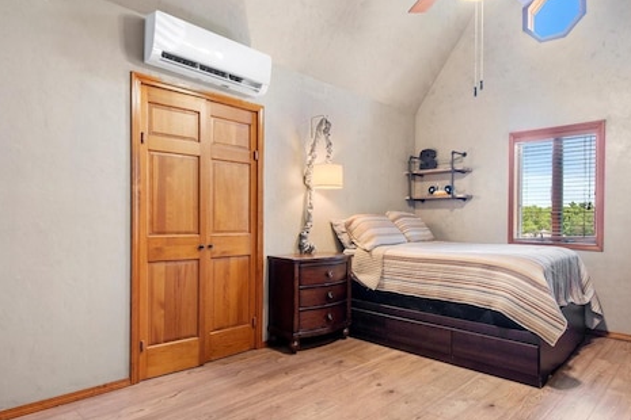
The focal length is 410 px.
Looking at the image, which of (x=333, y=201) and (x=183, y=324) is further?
(x=333, y=201)

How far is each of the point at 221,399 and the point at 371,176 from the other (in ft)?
9.51

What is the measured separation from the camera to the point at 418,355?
3.29 metres

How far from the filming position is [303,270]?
3.44 m

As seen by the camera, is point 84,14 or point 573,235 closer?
point 84,14

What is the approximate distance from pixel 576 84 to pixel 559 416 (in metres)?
3.22

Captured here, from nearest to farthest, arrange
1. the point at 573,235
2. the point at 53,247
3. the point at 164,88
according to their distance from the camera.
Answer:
the point at 53,247 → the point at 164,88 → the point at 573,235

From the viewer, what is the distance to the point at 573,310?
321cm

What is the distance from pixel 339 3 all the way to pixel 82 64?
2.11m

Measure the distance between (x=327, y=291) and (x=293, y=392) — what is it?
3.47 feet

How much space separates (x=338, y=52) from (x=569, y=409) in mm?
3476

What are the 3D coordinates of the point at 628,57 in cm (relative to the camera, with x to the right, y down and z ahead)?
(292, -142, 359)

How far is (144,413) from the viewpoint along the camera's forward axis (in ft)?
8.05

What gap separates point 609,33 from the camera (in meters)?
3.71

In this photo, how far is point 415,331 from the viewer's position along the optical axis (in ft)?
11.0

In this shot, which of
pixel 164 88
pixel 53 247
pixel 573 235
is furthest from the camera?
pixel 573 235

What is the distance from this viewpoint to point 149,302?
2999mm

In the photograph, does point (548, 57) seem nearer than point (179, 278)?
No

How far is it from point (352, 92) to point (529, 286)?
279 cm

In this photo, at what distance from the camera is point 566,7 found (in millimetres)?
4054

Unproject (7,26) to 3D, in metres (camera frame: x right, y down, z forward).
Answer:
(-1.68, -1.01, 2.49)

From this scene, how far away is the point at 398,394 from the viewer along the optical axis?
2.55 m

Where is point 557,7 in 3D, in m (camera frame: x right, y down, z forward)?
(2.55, -2.13, 4.14)
